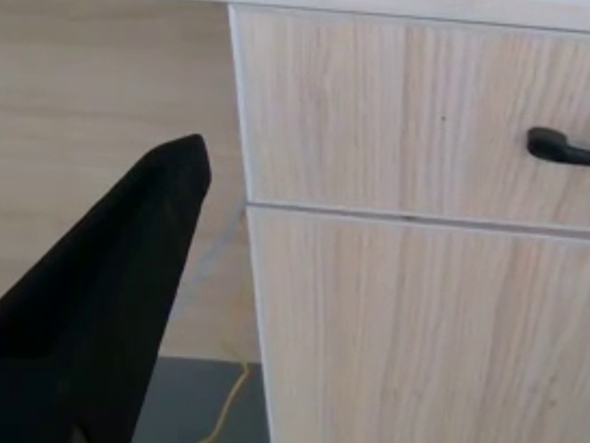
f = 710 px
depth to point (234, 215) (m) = 1.077
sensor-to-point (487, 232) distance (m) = 0.428
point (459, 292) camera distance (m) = 0.466
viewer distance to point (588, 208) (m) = 0.401
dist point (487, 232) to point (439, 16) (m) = 0.148
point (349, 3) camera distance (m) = 0.344
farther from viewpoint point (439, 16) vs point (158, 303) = point (439, 16)
